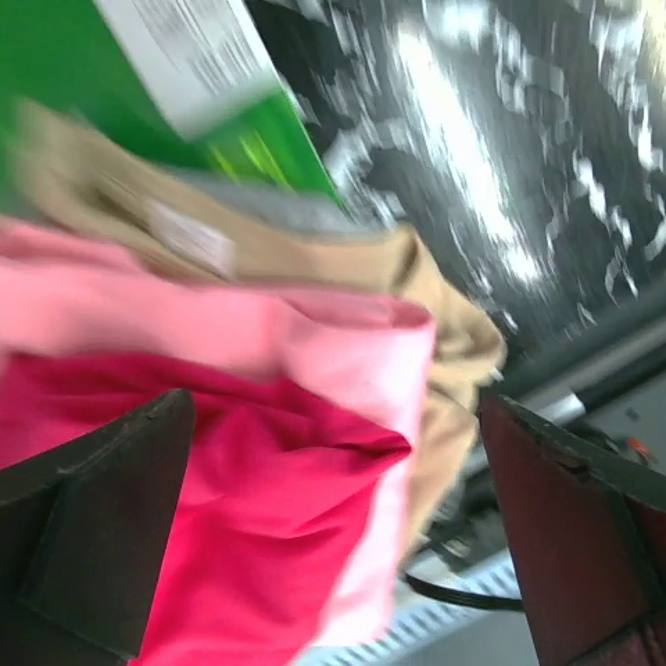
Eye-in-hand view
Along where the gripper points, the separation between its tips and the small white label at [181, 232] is 8 cm.
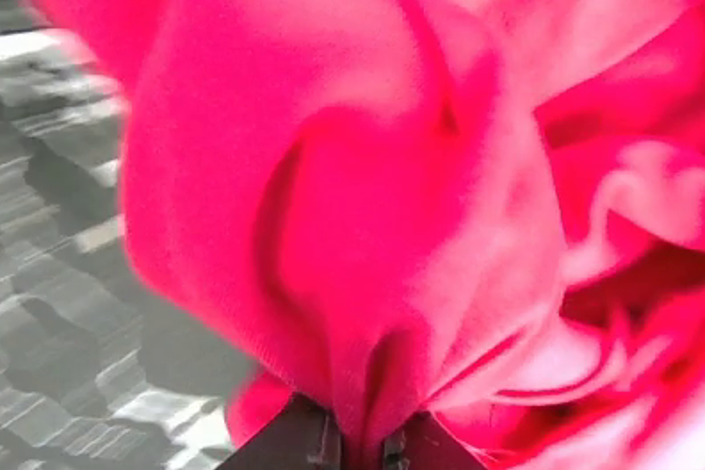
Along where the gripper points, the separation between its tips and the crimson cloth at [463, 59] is 3 cm.
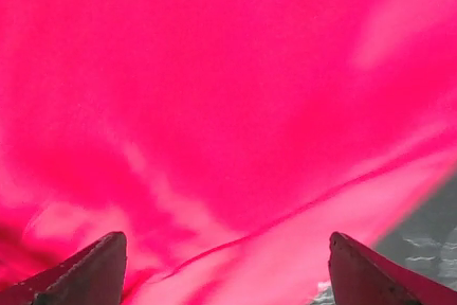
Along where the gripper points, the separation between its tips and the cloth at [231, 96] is 6 cm.
